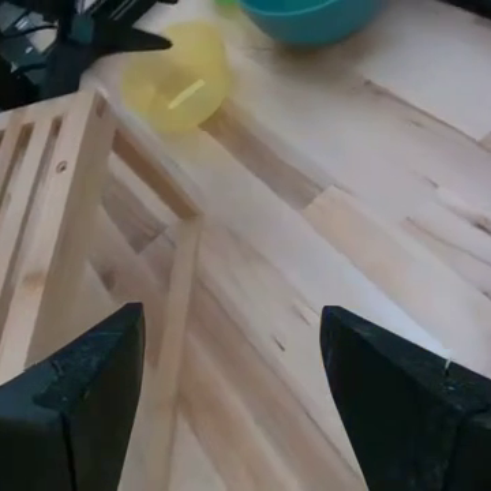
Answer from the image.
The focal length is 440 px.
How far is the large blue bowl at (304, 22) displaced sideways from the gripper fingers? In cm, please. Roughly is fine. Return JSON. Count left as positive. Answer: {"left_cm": -9}
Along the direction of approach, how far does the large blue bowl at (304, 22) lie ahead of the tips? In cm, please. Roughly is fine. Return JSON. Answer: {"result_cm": 33}
